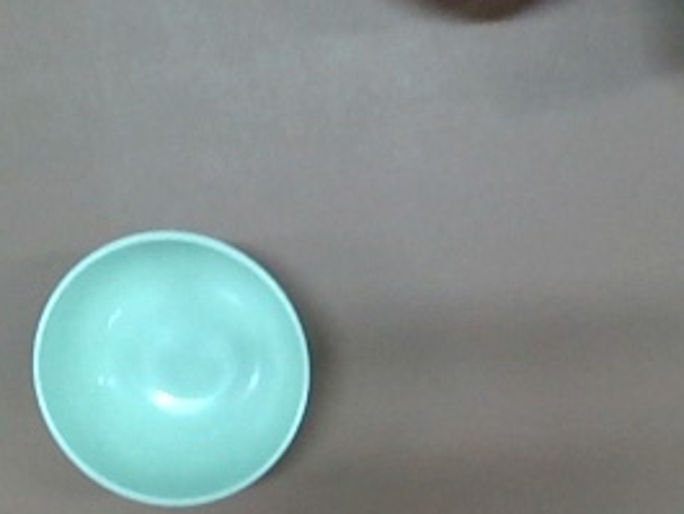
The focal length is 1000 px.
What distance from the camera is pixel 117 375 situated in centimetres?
52.7

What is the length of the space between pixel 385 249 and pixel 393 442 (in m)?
0.105

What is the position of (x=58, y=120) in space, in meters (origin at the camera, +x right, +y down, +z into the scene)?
(-0.148, -0.070, 0.530)

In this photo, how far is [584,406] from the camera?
0.533 m

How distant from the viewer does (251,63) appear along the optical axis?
52.5cm

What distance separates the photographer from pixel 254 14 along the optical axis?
1.715ft

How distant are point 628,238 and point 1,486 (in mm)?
367

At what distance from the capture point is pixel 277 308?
51.4cm

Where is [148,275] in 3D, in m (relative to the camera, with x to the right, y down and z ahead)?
(-0.099, 0.010, 0.516)

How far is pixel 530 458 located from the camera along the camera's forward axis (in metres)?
0.536

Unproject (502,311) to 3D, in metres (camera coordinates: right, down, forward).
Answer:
(0.085, 0.030, 0.531)

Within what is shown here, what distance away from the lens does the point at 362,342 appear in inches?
21.09

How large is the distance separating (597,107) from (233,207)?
19.5cm

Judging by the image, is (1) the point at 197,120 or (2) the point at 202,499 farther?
(1) the point at 197,120

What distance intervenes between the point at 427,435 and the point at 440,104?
175mm

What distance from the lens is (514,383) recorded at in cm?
53.4

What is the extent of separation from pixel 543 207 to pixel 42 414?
0.905 feet

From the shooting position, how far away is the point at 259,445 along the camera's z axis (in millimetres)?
508

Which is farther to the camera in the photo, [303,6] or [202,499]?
[303,6]

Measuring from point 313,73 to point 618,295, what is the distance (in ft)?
0.645
